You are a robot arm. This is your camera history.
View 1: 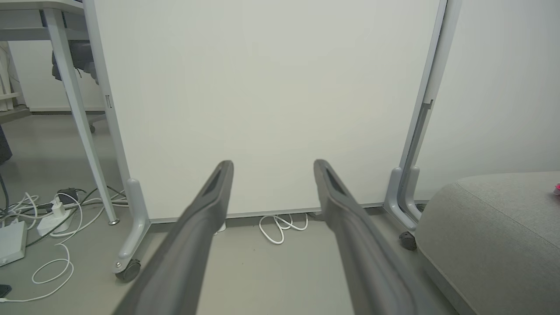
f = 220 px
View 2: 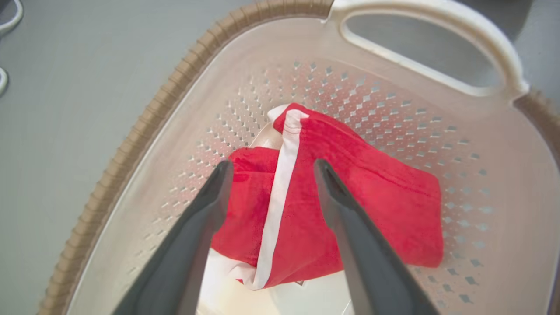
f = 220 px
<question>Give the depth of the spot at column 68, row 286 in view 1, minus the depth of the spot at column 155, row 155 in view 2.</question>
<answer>44.2 cm.</answer>
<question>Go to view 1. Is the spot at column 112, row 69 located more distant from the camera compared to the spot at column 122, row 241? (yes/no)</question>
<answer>No.</answer>
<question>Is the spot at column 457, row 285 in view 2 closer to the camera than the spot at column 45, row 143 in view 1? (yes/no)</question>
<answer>Yes.</answer>
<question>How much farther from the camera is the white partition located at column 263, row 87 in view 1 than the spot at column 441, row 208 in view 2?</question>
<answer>47.7 cm.</answer>
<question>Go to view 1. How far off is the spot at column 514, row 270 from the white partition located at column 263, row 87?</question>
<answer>69.9 cm.</answer>
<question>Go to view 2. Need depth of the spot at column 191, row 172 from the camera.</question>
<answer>18.8 cm.</answer>
